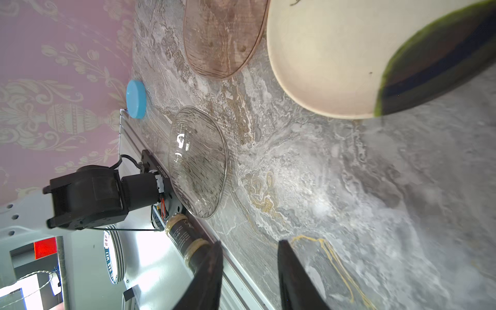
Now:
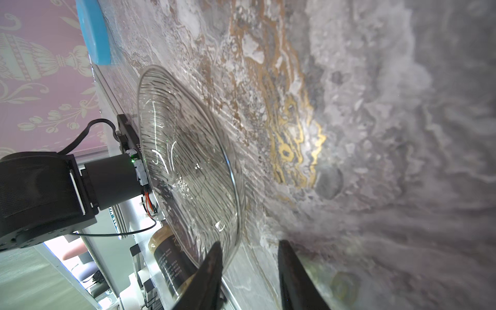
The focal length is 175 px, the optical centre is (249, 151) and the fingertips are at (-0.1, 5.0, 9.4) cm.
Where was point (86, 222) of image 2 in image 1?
[121, 216]
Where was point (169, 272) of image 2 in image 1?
[181, 239]
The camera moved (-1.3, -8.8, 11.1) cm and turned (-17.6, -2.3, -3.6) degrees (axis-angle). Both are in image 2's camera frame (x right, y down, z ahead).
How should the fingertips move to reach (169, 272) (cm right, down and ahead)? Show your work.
Same point in image 1: (181, 239)
Lens distortion: small
Without the rotation = (181, 239) rotated by (17.6, 2.3, 3.6) degrees = (192, 175)
Parallax in y = 175 - 272 = -97 px
Pixels from centre = 175 - 151 = 24 px
Depth = (focal length · move down - pixels from centre · move ahead) / parallax = (175 · (-8.8) - 24 · 11.1) / (-97) = (-1540 - 266.4) / (-97) = -1806.4 / (-97) = 18.6 cm
Right of the camera ≈ -8.6 cm
Down from the camera ≈ 12.2 cm
Offset = (right, down, depth) - fingertips = (-8.6, 12.2, 18.6) - (-0.1, 5.0, 9.4) = (-8.5, 7.2, 9.2) cm
Would the fingertips close on that exact spot? no
